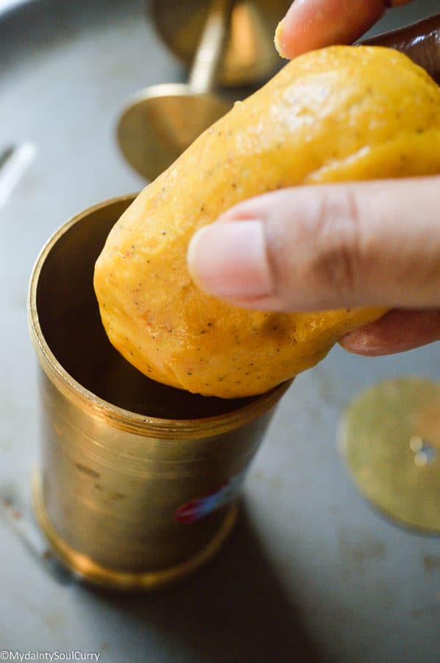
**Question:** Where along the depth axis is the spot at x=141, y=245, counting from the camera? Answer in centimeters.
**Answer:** approximately 19 cm

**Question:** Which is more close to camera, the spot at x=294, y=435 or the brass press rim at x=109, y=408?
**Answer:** the brass press rim at x=109, y=408

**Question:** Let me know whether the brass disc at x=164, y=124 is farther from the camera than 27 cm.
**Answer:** yes

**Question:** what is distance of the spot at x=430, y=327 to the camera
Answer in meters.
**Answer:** approximately 0.24 m

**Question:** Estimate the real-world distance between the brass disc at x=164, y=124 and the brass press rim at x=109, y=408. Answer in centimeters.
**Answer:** approximately 18 cm

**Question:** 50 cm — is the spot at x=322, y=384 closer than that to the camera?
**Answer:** yes

